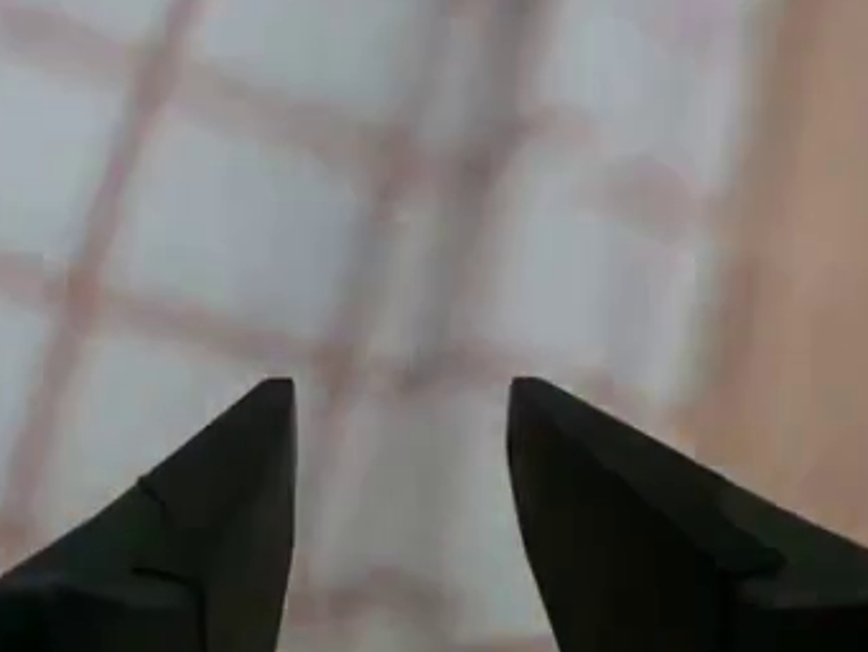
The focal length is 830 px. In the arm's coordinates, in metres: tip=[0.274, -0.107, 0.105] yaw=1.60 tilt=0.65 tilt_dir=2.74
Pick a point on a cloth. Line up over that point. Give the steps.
Cloth: at (319, 118)
Going straight down, the gripper lands at: (244, 451)
Error right in the image: about 0.019 m
Error up in the image: about 0.093 m
Image right, in the arm's axes = (cos(yaw), sin(yaw)) = (cos(1.60), sin(1.60)) = (-0.029, 1.000)
Image up, in the arm's axes = (-sin(yaw), cos(yaw)) = (-1.000, -0.029)
Move = error right * image right + error up * image up = 0.019 * (-0.029, 1.000) + 0.093 * (-1.000, -0.029) = (-0.094, 0.016) m
Goal = tip + move = (0.274, -0.107) + (-0.094, 0.016) = (0.180, -0.091) m
Length of the move = sqrt((-0.094)^2 + 0.016^2) = 0.095 m
Already lined up (within 0.02 m)? 0.095 >= 0.02, so no
